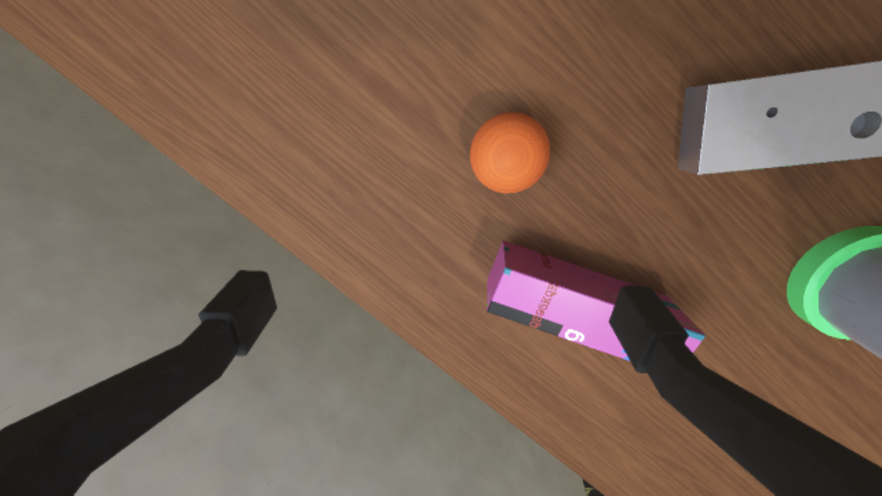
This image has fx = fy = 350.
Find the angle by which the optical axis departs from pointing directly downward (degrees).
22°
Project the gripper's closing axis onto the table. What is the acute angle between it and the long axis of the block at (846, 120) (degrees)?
9°
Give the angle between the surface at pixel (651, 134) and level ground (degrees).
0°
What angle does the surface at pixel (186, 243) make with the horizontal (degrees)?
90°
